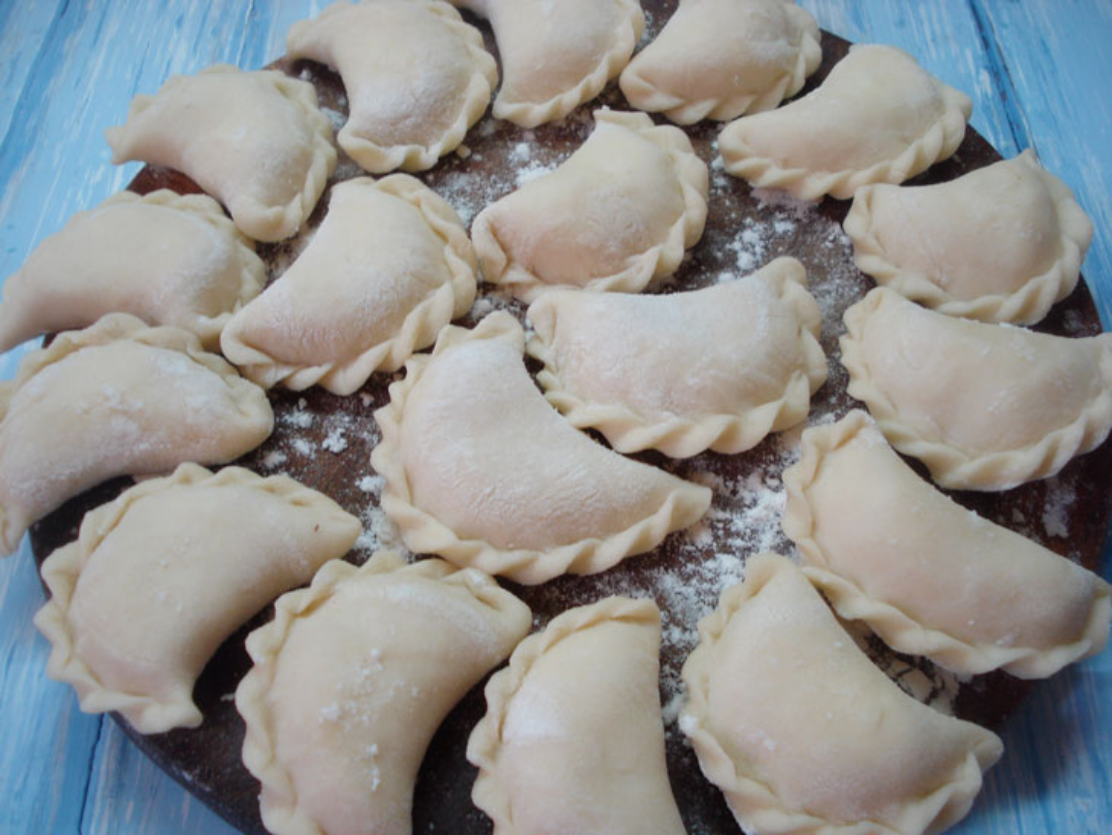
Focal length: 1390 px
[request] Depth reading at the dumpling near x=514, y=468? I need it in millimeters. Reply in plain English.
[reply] It's 336 millimetres away.
